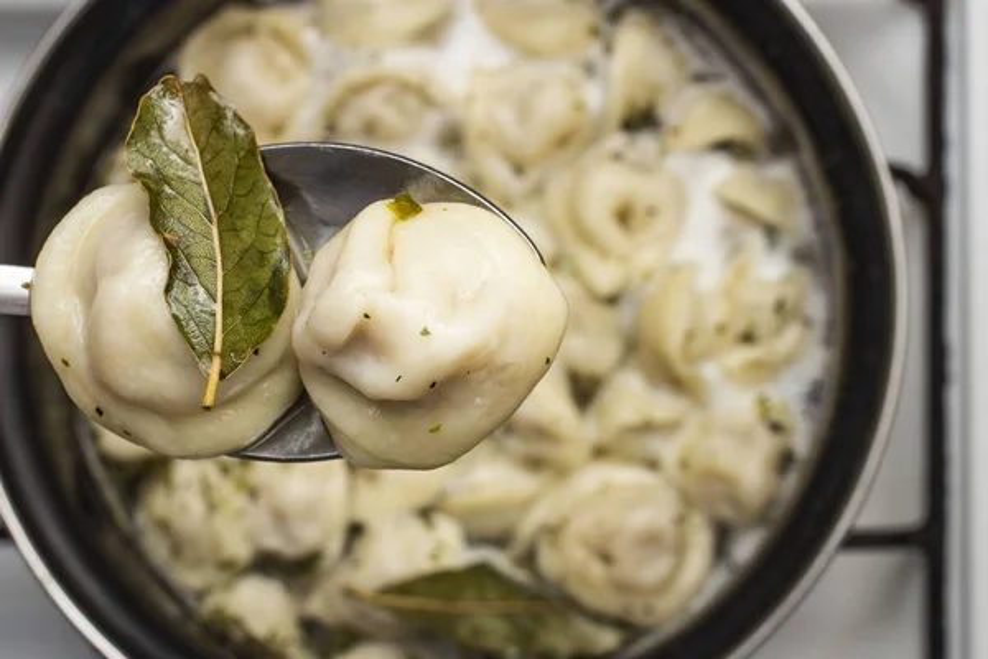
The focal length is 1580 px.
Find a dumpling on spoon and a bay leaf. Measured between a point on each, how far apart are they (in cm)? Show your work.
Dumpling on spoon: at (425, 330), depth ≈ 20.5 cm
Bay leaf: at (213, 221), depth ≈ 20.7 cm
Difference in the image plane ≈ 3.1 cm
Depth difference = 20.7 - 20.5 = 0.2 cm
Straight-line distance = √(difference in the image plane² + depth difference²) = √(3.1² + 0.2²) = 3.1 cm
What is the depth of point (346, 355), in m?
0.21
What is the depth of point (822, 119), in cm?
28.1
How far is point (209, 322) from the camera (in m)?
0.20
